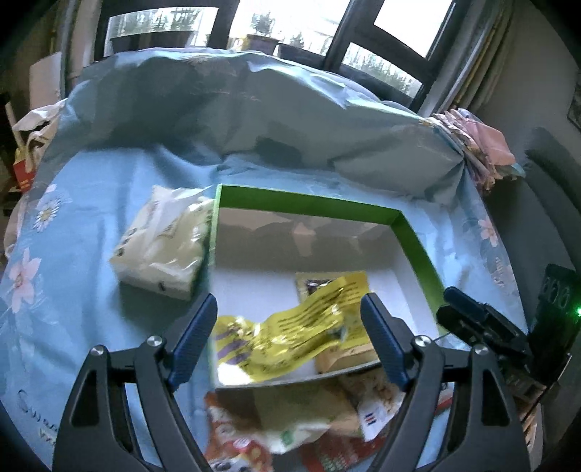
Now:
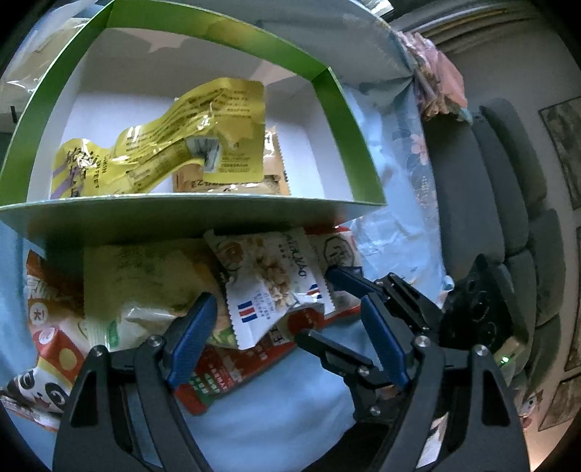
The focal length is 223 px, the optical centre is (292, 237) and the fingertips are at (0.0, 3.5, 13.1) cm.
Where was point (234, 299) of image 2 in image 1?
[362, 412]
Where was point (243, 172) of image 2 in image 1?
[360, 337]
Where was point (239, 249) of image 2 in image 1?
[362, 384]
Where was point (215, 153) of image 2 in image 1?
[344, 331]
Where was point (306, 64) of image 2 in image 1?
[384, 214]
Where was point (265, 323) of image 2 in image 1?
[381, 424]
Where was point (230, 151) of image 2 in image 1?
[352, 326]
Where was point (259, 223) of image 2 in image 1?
[373, 365]
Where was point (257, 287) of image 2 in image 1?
[375, 403]
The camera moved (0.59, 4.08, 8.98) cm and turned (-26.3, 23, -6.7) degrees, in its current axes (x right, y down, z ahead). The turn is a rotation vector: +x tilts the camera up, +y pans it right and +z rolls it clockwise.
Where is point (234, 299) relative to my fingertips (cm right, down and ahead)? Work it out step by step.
In image 1: (362, 412)
Lens distortion: too large to triangulate
Depth ≈ 11.4 cm
Right of the camera ≈ -3.1 cm
Down from the camera ≈ 3.3 cm
From the fingertips = (right, down, depth) - fingertips = (-3.1, 3.3, 11.4) - (0.0, 3.5, 13.1) = (-3.1, -0.2, -1.7) cm
Would closing now pinch that exact spot? maybe
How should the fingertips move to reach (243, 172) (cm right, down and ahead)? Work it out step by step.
In image 1: (360, 337)
Lens distortion: too large to triangulate
Depth ≈ 13.5 cm
Right of the camera ≈ -3.1 cm
Down from the camera ≈ -4.2 cm
From the fingertips = (right, down, depth) - fingertips = (-3.1, -4.2, 13.5) - (0.0, 3.5, 13.1) = (-3.1, -7.7, 0.4) cm
Would closing now pinch that exact spot? no
